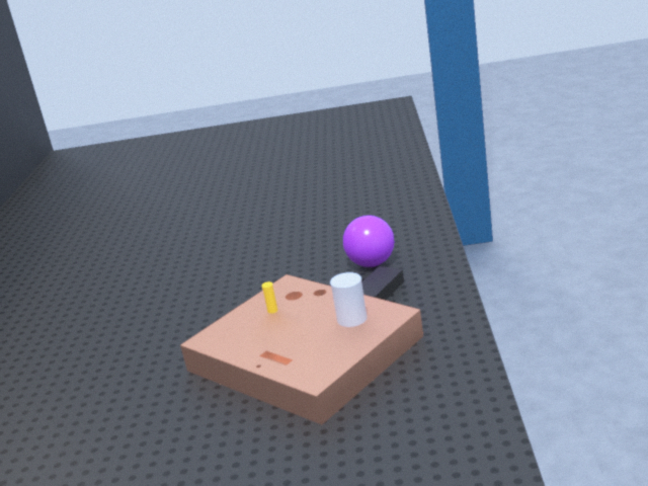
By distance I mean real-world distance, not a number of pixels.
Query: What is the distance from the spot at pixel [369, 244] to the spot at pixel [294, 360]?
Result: 22 centimetres.
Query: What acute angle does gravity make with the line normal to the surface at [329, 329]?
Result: 0 degrees.
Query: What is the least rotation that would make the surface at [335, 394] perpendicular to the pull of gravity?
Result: 90 degrees.
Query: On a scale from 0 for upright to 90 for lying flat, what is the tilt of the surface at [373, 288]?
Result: 90 degrees.
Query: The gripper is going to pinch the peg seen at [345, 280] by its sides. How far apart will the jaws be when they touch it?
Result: 3 centimetres.
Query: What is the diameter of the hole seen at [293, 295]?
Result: 2 centimetres.
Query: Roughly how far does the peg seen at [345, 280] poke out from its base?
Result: 4 centimetres.
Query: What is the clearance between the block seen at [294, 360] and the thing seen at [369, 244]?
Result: 8 centimetres.
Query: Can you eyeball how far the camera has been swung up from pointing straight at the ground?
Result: 65 degrees.
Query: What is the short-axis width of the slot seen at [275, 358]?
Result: 1 centimetre.
